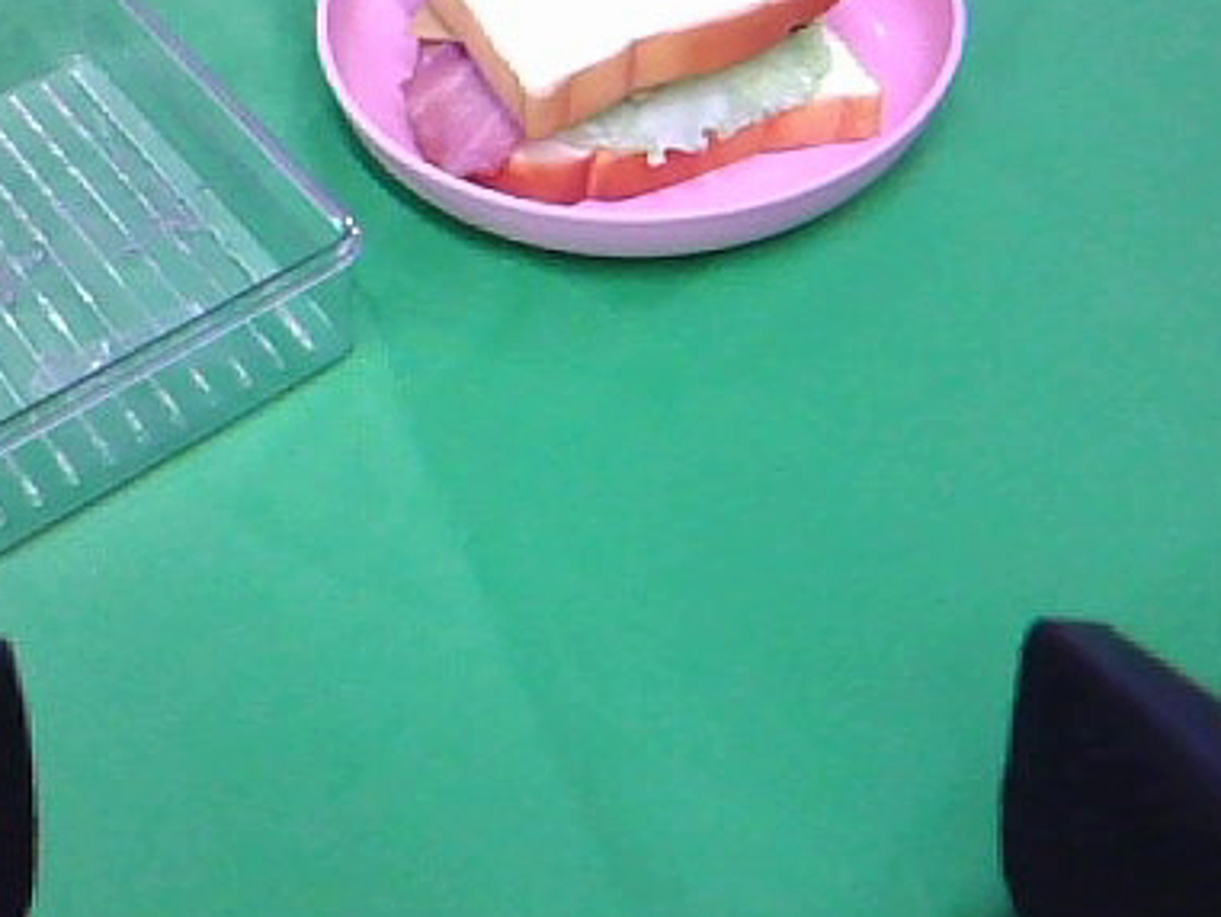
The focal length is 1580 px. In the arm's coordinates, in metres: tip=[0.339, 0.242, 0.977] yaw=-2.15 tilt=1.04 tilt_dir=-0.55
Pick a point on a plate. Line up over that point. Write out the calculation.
Plate: pixel (898, 17)
Spot straight below the gripper: below the picture
Gap right in the picture ~ 0.124 m
Gap up in the picture ~ 0.356 m
Picture right, in the arm's axes = (cos(yaw), sin(yaw)) = (cos(-2.15), sin(-2.15)) = (-0.547, -0.837)
Picture up, in the arm's axes = (-sin(yaw), cos(yaw)) = (0.837, -0.547)
Move = gap right * picture right + gap up * picture up = 0.124 * (-0.547, -0.837) + 0.356 * (0.837, -0.547) = (0.230, -0.299) m
Goal = tip + move = (0.339, 0.242) + (0.230, -0.299) = (0.569, -0.057) m
Length of the move = sqrt(0.230**2 + (-0.299)**2) = 0.377 m
Lined up already (within 0.02 m)? 0.377 >= 0.02, so no
